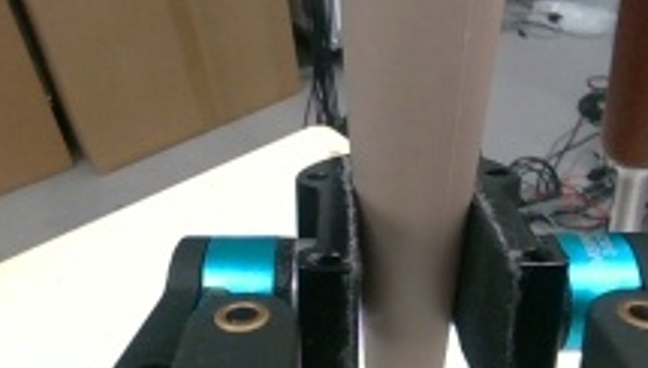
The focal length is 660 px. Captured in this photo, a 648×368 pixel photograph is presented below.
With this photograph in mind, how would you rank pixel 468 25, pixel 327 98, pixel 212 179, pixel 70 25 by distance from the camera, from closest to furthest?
pixel 468 25 → pixel 212 179 → pixel 327 98 → pixel 70 25

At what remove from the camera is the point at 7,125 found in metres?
1.865

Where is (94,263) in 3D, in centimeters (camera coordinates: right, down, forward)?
(-21.8, 7.6, 62.9)

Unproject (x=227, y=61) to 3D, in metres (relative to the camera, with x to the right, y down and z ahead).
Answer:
(-0.299, -0.381, 2.051)

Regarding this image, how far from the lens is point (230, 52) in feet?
6.700

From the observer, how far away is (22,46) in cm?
180.4

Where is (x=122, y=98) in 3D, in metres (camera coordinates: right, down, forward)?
(-0.587, -0.251, 1.921)

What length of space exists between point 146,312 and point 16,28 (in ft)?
4.878

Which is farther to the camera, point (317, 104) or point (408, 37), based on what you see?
point (317, 104)

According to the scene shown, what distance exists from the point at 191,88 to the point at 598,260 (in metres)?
2.015

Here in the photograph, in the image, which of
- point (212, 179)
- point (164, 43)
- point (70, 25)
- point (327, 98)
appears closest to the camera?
point (212, 179)

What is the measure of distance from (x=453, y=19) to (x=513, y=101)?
212.1cm

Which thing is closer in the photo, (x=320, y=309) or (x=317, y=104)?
(x=320, y=309)

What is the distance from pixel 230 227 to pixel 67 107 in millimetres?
1391

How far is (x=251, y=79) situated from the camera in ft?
6.967

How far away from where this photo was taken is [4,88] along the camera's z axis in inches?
71.74

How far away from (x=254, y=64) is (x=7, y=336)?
1.628m

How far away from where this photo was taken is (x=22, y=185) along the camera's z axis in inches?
77.36

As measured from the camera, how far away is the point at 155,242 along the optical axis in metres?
0.637

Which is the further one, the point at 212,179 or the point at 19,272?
the point at 212,179

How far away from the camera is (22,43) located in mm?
1802

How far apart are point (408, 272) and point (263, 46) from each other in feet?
6.760

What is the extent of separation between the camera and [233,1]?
197.2cm
